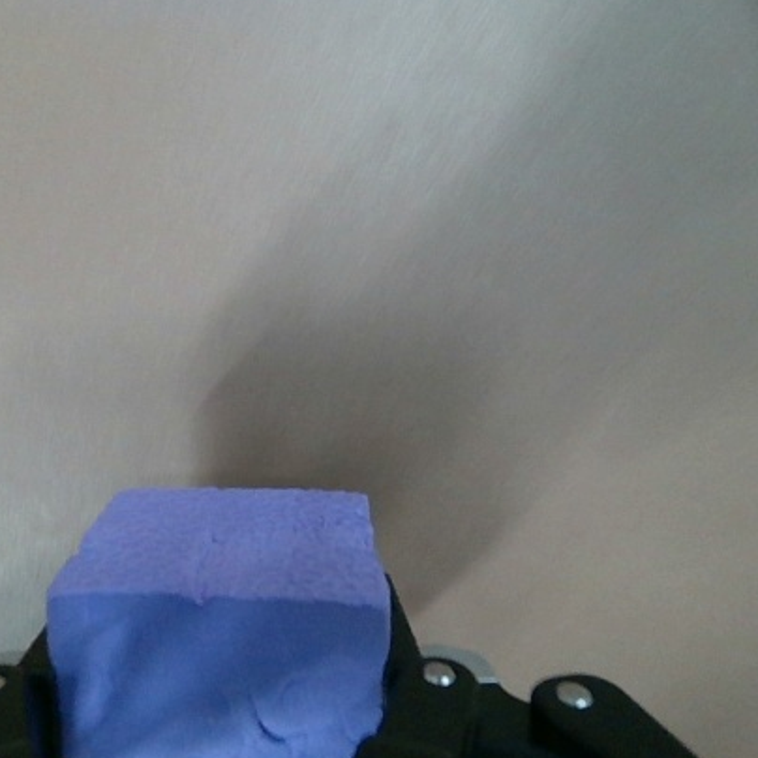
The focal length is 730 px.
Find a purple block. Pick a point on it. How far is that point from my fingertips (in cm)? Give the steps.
Where the fingertips would meet: at (234, 601), depth: about 16.4 cm
Purple block: at (222, 616), depth: about 11.7 cm
Ahead = object depth - fingertip depth = 11.7 - 16.4 = -4.7 cm
Right of the fingertips: about 0.1 cm
Down from the fingertips: about -1.5 cm
Distance = sqrt(ahead^2 + right^2 + down^2) = sqrt((-4.7)^2 + 0.1^2 + (-1.5)^2) = 4.9 cm
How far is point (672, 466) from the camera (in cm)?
19.5
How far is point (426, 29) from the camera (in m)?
0.18
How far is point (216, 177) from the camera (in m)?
0.19
